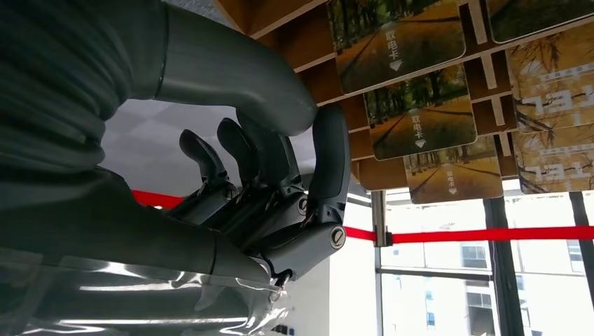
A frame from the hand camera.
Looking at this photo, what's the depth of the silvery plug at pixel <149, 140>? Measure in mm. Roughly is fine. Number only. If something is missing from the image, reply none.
none

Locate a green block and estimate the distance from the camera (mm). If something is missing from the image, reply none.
none

